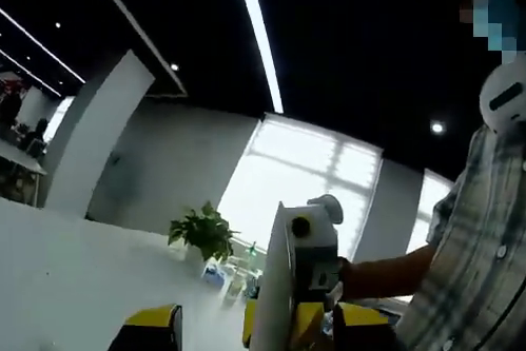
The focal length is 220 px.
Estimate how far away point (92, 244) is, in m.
0.73
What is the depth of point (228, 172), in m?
2.85
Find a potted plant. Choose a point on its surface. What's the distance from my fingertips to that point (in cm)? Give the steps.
Where the fingertips would meet: at (250, 290), depth ~ 12.4 cm
Potted plant: at (206, 231), depth ~ 116.6 cm
Forward = object depth - fingertip depth = 116.6 - 12.4 = 104.2 cm
Right of the fingertips ~ -25.9 cm
Down from the fingertips ~ 9.2 cm
Distance = sqrt(forward**2 + right**2 + down**2) = sqrt(104.2**2 + (-25.9)**2 + 9.2**2) = 107.8 cm
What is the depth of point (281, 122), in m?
2.95
